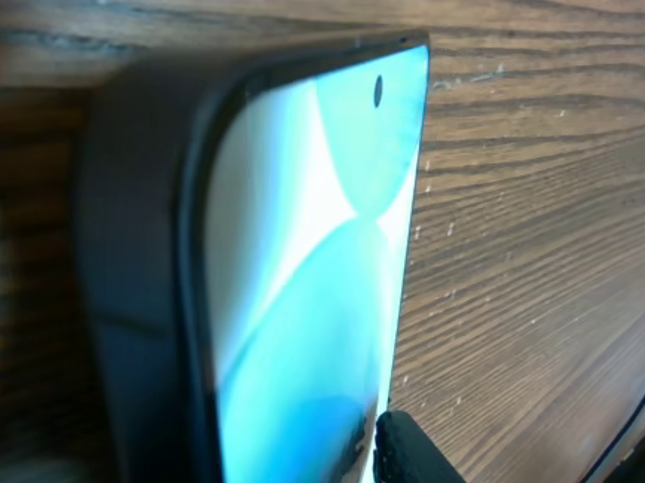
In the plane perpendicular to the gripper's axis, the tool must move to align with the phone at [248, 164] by 0 centimetres left and 6 centimetres up.
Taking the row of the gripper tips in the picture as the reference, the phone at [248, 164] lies above it.
